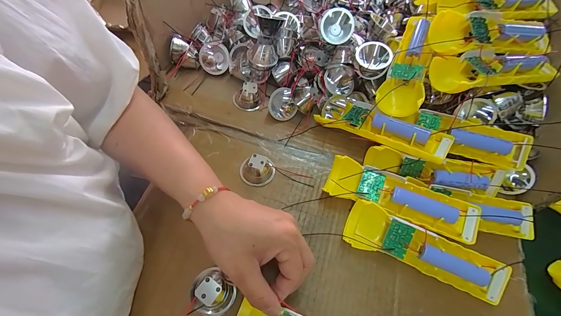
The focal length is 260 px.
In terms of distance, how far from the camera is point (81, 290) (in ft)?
0.609

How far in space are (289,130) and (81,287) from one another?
267 millimetres

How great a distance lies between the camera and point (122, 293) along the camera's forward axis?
8.78 inches

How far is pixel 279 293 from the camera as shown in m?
0.227

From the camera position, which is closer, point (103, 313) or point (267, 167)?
point (103, 313)

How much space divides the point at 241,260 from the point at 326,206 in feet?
0.464

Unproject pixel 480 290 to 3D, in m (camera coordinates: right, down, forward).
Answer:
(0.196, 0.130, 0.259)

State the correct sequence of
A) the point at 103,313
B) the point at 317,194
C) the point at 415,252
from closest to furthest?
1. the point at 103,313
2. the point at 415,252
3. the point at 317,194

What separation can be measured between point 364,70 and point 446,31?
0.321 ft

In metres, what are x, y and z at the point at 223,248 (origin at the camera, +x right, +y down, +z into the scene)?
(-0.046, 0.072, 0.209)

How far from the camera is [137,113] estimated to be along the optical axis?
0.261 meters

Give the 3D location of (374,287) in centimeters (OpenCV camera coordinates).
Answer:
(9.7, 13.2, 26.9)

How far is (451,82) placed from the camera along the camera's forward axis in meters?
0.281

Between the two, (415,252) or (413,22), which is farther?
(413,22)

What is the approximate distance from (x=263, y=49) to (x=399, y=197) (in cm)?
24.8

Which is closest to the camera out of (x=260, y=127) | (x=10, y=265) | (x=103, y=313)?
(x=10, y=265)

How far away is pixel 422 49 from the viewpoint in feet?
1.009

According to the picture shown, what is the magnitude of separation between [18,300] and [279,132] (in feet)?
0.921

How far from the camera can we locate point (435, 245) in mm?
263

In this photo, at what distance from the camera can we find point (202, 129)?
0.361 metres

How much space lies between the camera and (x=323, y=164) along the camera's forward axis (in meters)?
0.344

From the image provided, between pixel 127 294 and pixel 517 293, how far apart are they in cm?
37.4

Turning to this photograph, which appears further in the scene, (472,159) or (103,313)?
(472,159)
